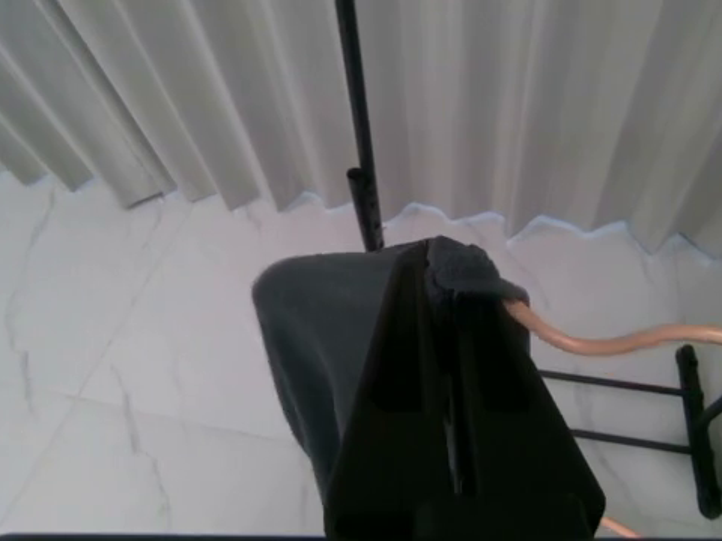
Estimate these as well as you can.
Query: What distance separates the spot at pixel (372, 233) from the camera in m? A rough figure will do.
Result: 0.8 meters.
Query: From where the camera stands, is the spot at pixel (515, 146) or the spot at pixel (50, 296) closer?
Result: The spot at pixel (515, 146).
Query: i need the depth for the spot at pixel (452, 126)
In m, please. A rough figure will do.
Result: 1.3 meters.
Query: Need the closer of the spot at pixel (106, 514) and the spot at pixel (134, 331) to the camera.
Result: The spot at pixel (106, 514).
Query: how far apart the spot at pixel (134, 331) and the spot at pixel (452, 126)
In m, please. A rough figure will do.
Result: 1.1 meters.
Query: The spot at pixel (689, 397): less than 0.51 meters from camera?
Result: No.
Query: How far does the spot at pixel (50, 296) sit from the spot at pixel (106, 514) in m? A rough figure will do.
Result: 0.8 meters.
